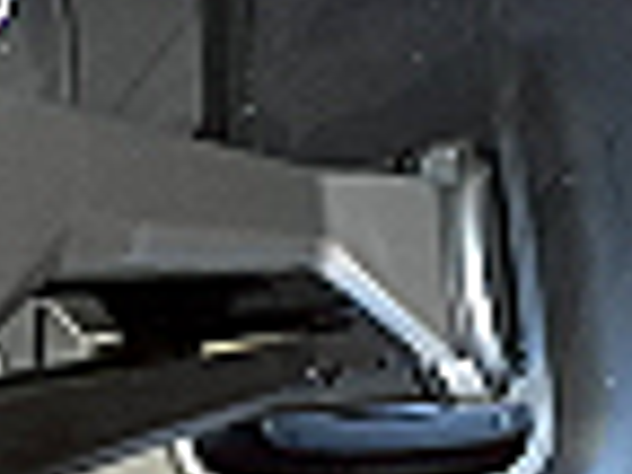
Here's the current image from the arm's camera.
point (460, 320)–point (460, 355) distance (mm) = 15
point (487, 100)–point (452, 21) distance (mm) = 58
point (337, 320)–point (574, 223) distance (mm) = 168
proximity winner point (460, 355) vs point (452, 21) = point (460, 355)
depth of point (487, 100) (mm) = 445
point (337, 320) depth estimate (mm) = 287
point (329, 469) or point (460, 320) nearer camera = point (460, 320)
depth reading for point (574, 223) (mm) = 390
